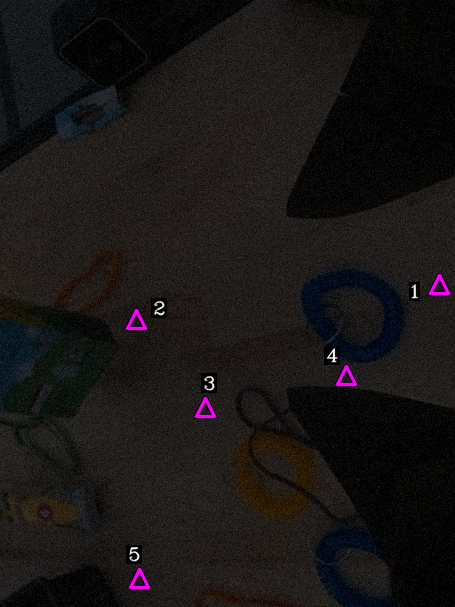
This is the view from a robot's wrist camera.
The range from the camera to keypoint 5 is 30.8 centimetres.
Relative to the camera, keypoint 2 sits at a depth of 31.3 centimetres.
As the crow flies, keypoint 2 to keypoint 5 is 19.1 centimetres.
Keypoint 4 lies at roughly 24.0 centimetres from the camera.
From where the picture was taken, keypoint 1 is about 21.8 centimetres away.
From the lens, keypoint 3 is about 28.3 centimetres away.
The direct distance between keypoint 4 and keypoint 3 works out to 9.6 centimetres.
